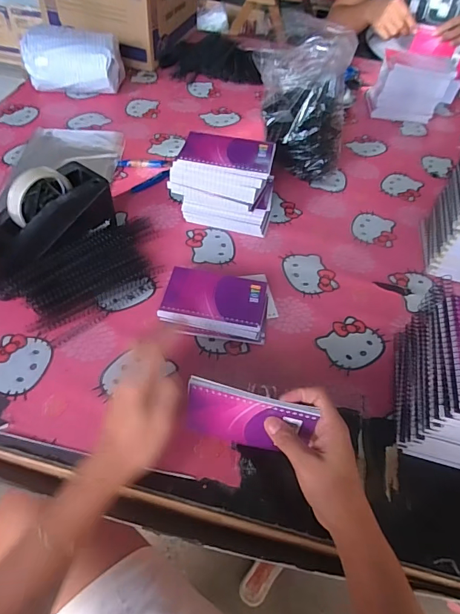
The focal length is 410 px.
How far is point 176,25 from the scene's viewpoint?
1.08 metres

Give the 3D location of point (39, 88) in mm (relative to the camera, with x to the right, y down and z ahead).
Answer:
(-421, -483, 909)

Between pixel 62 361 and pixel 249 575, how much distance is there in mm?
946

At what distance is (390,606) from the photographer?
1.115 feet

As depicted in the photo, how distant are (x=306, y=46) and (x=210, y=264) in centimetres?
45.5

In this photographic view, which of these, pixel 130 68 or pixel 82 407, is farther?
pixel 130 68

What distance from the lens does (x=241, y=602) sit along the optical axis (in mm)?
1090

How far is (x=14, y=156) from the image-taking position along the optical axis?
752 mm

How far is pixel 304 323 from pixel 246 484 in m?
0.23

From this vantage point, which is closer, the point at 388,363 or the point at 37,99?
the point at 388,363

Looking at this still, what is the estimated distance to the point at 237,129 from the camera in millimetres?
876

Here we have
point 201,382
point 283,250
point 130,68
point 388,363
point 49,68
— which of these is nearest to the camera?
point 201,382

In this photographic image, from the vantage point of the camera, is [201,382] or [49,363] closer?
[201,382]

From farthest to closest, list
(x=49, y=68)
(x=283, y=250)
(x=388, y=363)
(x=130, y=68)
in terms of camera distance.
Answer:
(x=130, y=68)
(x=49, y=68)
(x=283, y=250)
(x=388, y=363)

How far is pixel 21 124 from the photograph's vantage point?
2.772 feet

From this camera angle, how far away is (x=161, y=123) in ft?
2.88

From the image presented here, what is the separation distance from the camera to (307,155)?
732 millimetres

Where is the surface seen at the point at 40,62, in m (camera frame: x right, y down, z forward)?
(-0.401, -0.517, 0.868)

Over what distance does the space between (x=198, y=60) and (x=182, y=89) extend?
129 mm

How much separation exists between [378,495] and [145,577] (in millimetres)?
267

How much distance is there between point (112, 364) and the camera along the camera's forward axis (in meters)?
0.50

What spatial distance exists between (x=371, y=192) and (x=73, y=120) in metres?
0.62

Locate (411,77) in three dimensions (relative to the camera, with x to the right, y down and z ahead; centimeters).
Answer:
(39.9, -50.4, 90.1)
